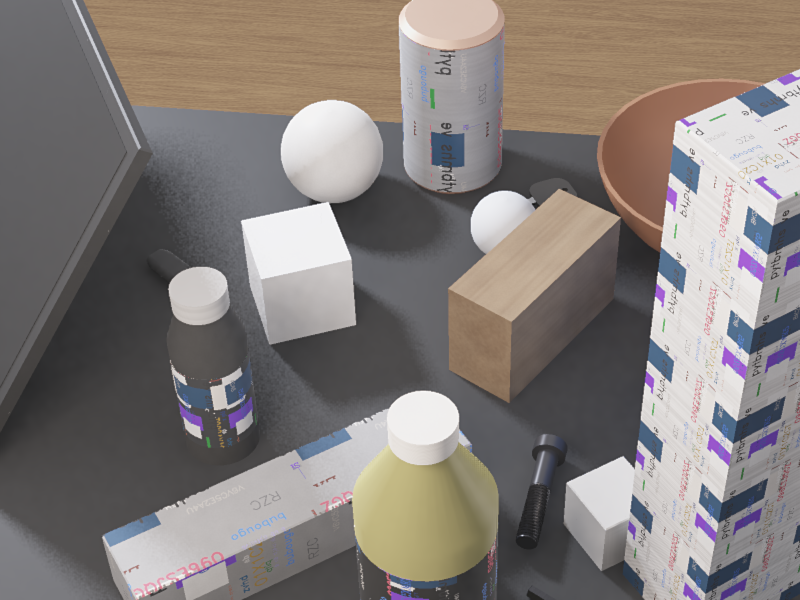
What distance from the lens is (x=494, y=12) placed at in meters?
0.951

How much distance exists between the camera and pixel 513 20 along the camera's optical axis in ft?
8.833

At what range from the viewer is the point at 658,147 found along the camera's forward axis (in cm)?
100.6

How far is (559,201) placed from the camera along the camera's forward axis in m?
0.905

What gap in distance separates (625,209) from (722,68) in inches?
68.39

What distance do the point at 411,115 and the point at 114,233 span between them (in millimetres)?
208

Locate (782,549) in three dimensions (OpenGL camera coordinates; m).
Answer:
(0.184, -0.120, -0.734)

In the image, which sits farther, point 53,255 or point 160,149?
point 160,149

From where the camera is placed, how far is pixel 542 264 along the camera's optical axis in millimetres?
866

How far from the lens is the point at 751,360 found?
2.001 ft

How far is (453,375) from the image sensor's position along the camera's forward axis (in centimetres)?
89.7

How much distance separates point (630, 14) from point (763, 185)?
2203 mm

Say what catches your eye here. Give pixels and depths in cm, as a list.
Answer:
- can (452, 92): 95.3 cm
- ball (332, 151): 96.5 cm

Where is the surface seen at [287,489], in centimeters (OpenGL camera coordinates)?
(-5.8, -9.8, -78.8)

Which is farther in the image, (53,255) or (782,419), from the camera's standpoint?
(53,255)

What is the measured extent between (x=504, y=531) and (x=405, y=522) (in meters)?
0.173

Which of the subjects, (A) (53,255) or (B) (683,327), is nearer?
(B) (683,327)

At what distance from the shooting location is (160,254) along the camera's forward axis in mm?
968
